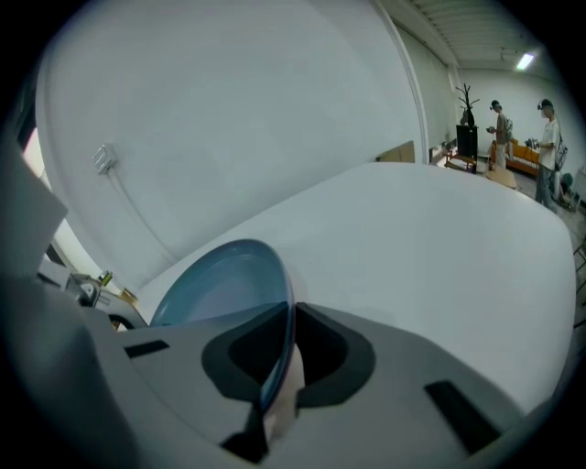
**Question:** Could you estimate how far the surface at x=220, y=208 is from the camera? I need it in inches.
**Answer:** 18.4 inches

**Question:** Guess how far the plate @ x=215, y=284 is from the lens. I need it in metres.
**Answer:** 0.202 metres

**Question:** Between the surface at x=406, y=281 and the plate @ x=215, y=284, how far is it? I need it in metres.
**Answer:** 0.267 metres

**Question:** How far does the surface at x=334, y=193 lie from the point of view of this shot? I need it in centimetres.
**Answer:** 35.5 centimetres

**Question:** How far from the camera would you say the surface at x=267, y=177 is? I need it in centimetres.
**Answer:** 49.4 centimetres

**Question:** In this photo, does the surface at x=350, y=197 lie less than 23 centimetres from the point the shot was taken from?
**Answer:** nope

